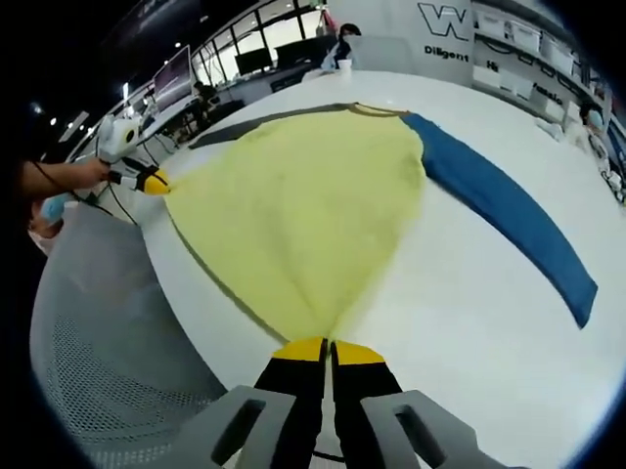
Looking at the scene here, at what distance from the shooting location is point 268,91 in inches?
66.89

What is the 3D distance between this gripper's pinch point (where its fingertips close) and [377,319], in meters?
0.029

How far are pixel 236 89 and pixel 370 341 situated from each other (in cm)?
281.7

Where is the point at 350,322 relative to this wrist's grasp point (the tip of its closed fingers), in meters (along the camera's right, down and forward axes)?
(0.008, 0.001, 0.013)

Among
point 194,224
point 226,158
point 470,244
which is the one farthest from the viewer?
point 226,158

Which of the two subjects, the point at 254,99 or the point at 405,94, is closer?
the point at 405,94

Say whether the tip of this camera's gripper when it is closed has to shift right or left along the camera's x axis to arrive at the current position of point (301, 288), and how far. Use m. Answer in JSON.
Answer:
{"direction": "left", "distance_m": 0.028}

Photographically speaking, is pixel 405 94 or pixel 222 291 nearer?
pixel 222 291

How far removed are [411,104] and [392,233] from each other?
1.370ft

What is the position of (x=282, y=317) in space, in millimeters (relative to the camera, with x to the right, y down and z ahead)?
(-31, 54, 145)

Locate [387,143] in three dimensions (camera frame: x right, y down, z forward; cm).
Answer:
(9.1, -14.6, 26.1)

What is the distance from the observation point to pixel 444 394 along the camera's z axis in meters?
0.095

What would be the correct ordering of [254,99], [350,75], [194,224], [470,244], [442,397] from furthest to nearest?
[254,99], [350,75], [194,224], [470,244], [442,397]

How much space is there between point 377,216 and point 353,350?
12.9cm

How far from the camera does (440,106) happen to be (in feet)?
1.209

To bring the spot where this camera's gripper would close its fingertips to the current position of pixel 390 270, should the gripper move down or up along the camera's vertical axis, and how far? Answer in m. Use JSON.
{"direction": "up", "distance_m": 0.035}

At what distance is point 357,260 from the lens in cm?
16.5

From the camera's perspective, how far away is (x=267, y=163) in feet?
0.918

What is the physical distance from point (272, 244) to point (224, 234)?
66 mm

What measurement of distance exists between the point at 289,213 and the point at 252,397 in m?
0.175

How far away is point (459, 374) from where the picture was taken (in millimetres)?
100

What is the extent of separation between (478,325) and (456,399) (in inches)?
2.29

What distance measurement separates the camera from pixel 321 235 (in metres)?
0.184

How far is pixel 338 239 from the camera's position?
0.590 ft

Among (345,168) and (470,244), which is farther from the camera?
(345,168)

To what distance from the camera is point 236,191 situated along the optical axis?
255 mm

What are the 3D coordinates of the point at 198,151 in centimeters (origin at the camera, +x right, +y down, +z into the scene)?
(-32.7, -24.1, 42.6)
